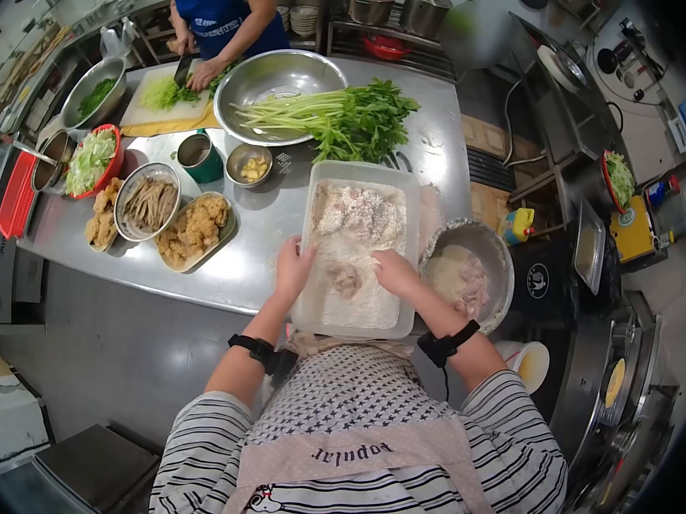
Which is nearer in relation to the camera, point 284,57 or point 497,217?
point 284,57

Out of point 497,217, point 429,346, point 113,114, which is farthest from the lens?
point 497,217

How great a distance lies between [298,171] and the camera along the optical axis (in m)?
0.644

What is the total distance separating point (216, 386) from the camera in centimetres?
31.6

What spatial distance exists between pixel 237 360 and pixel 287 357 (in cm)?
9.0

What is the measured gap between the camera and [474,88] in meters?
1.515

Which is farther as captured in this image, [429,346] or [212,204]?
[212,204]

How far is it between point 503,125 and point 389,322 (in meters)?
1.979

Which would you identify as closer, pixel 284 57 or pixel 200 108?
pixel 284 57

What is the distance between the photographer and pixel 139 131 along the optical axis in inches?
23.71

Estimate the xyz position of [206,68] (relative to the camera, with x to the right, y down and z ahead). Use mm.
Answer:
(-416, -592, 589)

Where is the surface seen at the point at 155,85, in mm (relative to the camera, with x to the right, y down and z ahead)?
(-629, -589, 590)

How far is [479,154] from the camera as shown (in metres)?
1.622

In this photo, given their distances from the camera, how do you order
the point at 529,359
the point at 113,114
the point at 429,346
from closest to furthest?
the point at 429,346 → the point at 113,114 → the point at 529,359

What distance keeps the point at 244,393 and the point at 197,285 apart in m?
0.366

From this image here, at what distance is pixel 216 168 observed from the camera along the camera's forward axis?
0.609 metres

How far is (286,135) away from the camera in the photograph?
0.670 meters

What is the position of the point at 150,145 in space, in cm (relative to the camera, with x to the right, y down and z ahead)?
(-59.1, -34.6, 60.7)

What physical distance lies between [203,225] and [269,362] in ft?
1.150

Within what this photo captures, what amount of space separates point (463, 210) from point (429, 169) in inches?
5.96

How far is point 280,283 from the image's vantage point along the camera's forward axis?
18.49 inches

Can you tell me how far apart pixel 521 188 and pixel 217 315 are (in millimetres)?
2038

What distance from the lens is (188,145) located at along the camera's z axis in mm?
514
